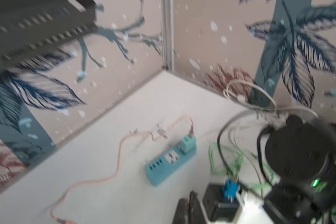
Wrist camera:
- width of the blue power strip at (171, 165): 5.6 cm
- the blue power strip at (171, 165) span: 15.8 cm
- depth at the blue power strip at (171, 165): 51.7 cm
